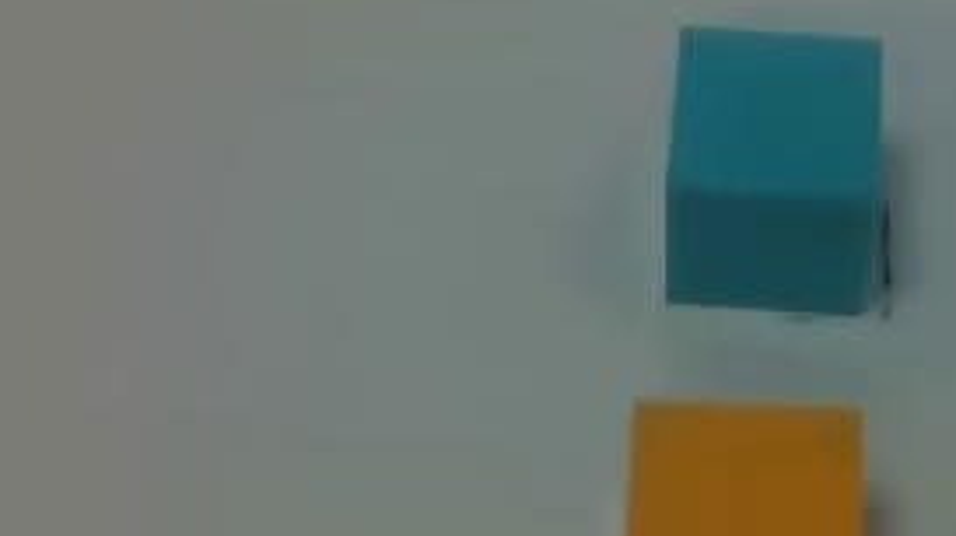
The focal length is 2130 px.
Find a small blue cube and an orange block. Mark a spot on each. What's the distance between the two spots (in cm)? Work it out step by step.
Small blue cube: pixel (775, 120), depth ≈ 41.2 cm
Orange block: pixel (744, 523), depth ≈ 36.0 cm
Gap in the image plane ≈ 7.3 cm
Depth gap = 41.2 - 36.0 = 5.2 cm
Straight-line distance = √(gap in the image plane² + depth gap²) = √(7.3² + 5.2²) = 9.0 cm
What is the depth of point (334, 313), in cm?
42.6
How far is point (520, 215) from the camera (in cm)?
44.3
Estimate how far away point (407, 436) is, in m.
0.411
